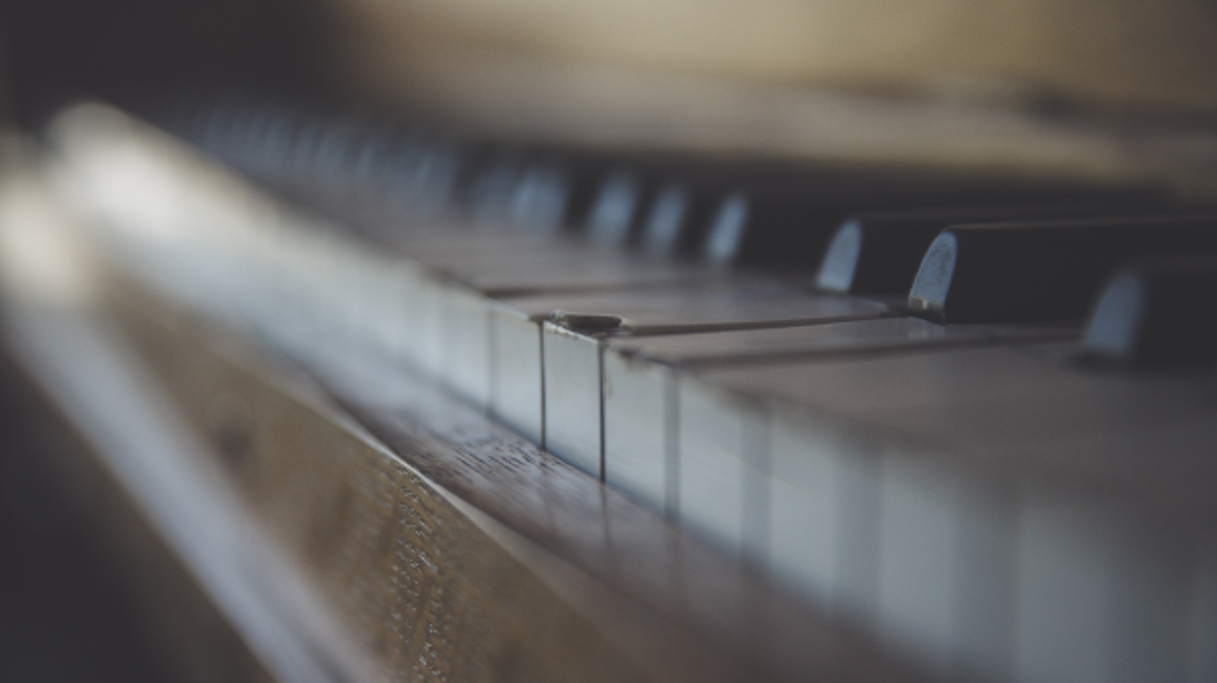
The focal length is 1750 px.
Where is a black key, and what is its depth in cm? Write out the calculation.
Pixel: (838, 197)
Endpoints: (708, 234), (1138, 189)
Size in the image = sqrt((1138 - 708)**2 + (234 - 189)**2) = 432 px
Physical size ~ 7.3 cm
Distance = focal length * physical size / size in the image = 1750 * 7.3 / 432 = 29.6 cm
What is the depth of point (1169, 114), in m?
0.299
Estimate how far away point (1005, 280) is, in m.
0.231
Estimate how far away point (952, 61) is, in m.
0.334
